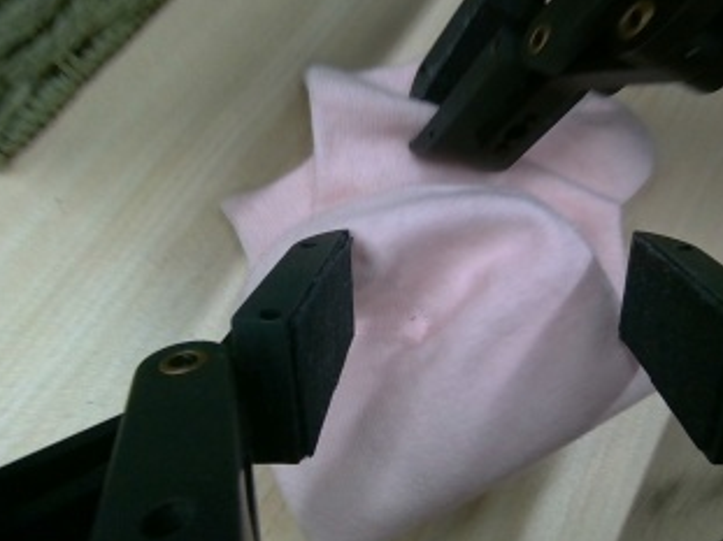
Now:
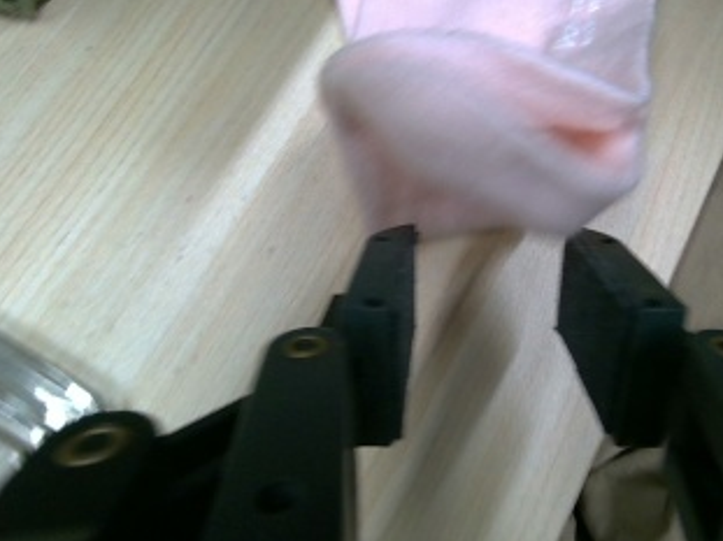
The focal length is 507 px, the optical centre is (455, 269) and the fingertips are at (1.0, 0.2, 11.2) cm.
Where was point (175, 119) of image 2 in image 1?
[139, 276]
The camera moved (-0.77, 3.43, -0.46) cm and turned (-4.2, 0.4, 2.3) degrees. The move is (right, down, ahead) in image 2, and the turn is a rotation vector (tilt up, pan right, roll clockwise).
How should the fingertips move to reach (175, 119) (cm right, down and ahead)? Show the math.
In image 1: (139, 276)
Lens distortion: small
Corrected for the turn = (139, 276) rotated by (4.2, -0.4, -2.3) degrees = (134, 252)
Parallax in y = 252 - 119 = 133 px
Pixels from centre = 252 - 269 = -17 px
Depth = (focal length × move down - pixels from centre × move ahead) / parallax = (507 × 3.43 - (-17) × (-0.46)) / 133 = (1739.01 - 7.82) / 133 = 1731.19 / 133 = 13.0 cm
Right of the camera = (x - centre x) × depth / focal length = (175 - 455) × 13.0 / 507 = -7.2 cm
Down from the camera = (y - centre y) × depth / focal length = (119 - 269) × 13.0 / 507 = -3.8 cm
From the fingertips = (right, down, depth) - fingertips = (-7.2, -3.8, 13.0) - (1.0, 0.2, 11.2) = (-8.2, -4.0, 1.8) cm
If I closed now, would that point be between the fingertips? no
